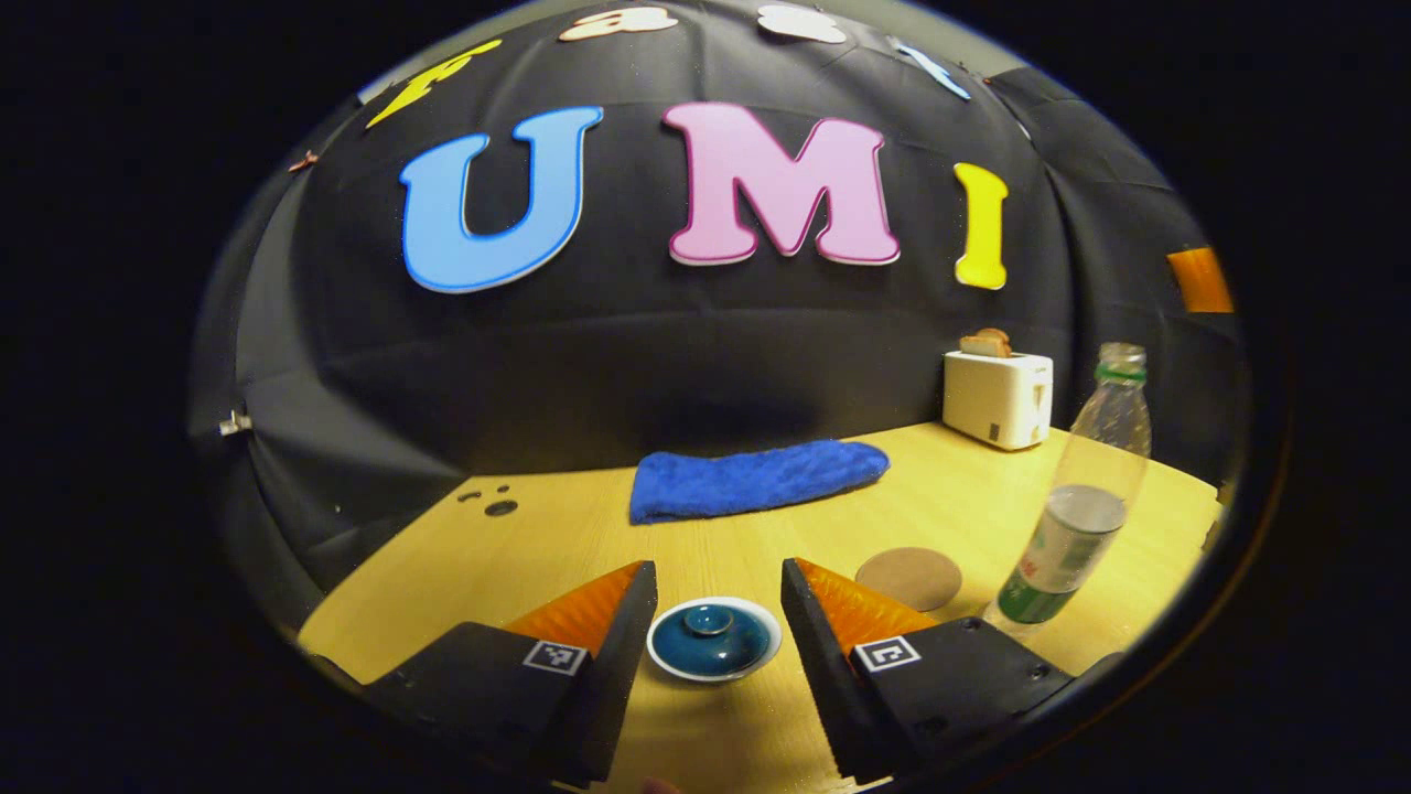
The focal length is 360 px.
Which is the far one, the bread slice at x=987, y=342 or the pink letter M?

The bread slice

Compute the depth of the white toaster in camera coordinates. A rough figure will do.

Roughly 41cm

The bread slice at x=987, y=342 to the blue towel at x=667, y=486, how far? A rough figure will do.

Roughly 57cm

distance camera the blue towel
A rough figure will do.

Roughly 47cm

